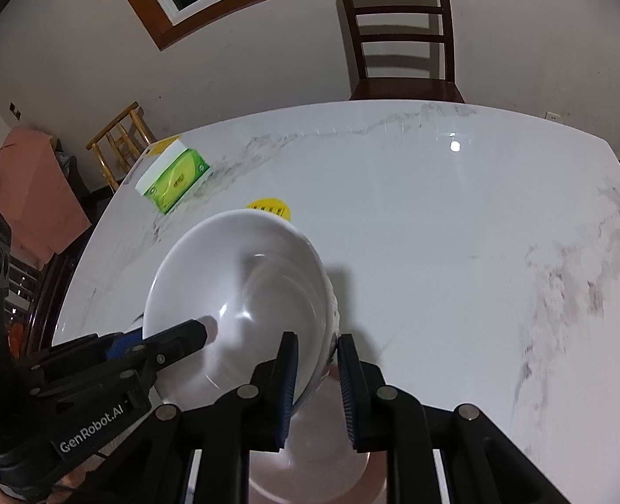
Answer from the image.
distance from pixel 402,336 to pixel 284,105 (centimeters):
117.5
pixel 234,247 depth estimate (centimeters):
16.1
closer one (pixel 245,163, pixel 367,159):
pixel 367,159
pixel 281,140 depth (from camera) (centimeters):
48.9
